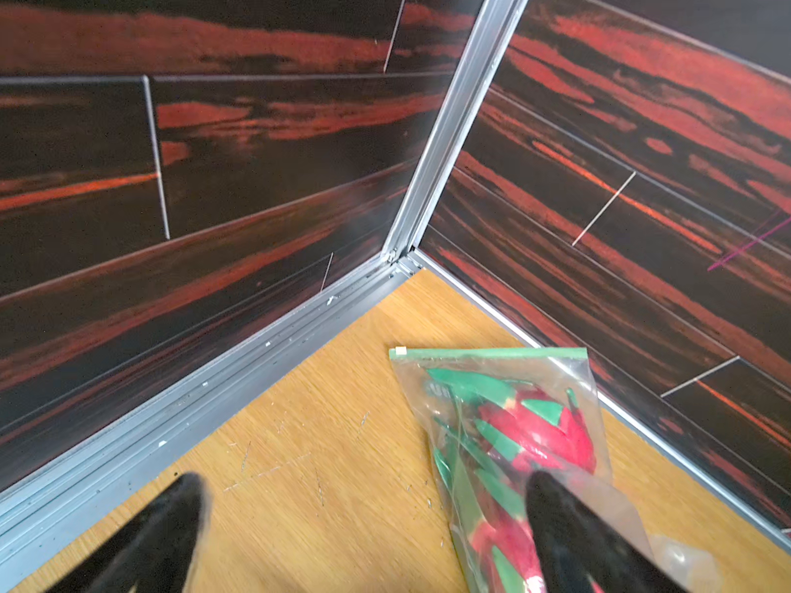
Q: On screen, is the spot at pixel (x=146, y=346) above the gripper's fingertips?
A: yes
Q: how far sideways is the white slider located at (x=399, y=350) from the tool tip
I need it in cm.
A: right 5.6 centimeters
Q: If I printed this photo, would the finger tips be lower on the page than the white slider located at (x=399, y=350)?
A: yes
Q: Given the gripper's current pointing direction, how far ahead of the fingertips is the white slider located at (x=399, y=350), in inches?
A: 11.7 inches
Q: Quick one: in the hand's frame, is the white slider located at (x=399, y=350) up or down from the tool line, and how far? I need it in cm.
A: down 16.3 centimeters
